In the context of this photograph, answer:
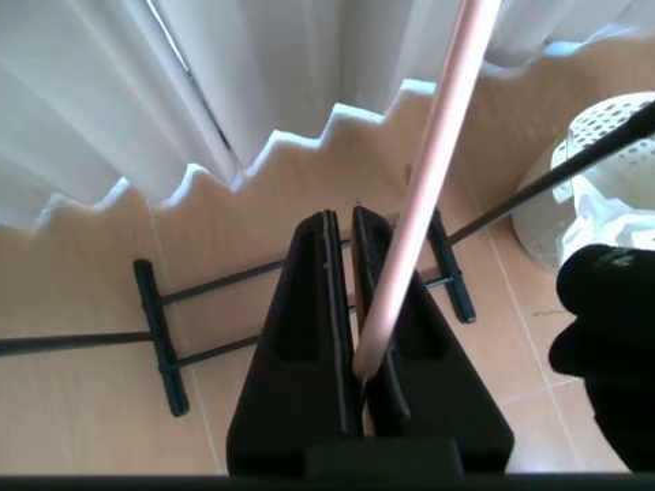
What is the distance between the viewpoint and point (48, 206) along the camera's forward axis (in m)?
1.17

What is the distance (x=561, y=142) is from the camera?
0.94 metres

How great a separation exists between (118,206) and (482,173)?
989 millimetres

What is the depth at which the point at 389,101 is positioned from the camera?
1180 millimetres

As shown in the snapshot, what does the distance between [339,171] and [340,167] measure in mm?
12

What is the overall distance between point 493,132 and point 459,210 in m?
0.25

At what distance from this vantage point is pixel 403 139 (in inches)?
49.13

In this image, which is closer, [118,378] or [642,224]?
[642,224]

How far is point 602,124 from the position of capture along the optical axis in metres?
1.04

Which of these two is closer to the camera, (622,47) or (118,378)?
(118,378)

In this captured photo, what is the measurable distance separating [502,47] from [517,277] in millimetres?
585

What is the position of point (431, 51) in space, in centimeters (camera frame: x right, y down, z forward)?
(25.2, -47.4, 110.3)

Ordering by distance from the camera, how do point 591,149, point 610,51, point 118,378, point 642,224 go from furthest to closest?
1. point 610,51
2. point 118,378
3. point 642,224
4. point 591,149

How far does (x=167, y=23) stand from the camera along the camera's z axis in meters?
0.60

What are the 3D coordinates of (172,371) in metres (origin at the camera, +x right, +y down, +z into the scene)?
(-0.381, 0.309, 1.092)

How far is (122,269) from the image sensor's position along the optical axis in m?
1.17

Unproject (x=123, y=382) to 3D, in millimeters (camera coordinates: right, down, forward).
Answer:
(-508, 341, 1101)

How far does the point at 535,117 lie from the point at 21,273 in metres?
1.46

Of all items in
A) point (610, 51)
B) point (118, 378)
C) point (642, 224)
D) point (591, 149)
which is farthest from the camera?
point (610, 51)

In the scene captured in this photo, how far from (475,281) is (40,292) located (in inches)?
44.74

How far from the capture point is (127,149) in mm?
898

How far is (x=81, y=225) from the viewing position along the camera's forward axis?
3.909 ft

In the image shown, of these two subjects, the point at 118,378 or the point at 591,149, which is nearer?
the point at 591,149
